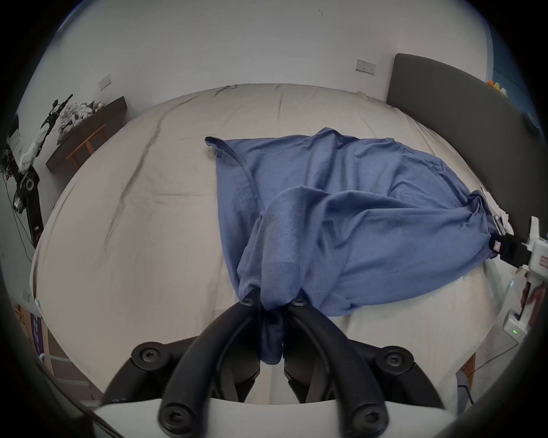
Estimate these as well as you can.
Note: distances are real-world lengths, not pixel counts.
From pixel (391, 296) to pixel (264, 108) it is 598 mm.
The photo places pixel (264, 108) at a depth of 472 mm.
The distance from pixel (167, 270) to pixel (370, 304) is 218 mm.
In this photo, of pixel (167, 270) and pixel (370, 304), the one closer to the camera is pixel (370, 304).
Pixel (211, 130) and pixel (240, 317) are 434 mm apart.
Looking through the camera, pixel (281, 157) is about 259 mm away.
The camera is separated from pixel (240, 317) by 71 mm.
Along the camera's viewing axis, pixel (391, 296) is 126 mm out.
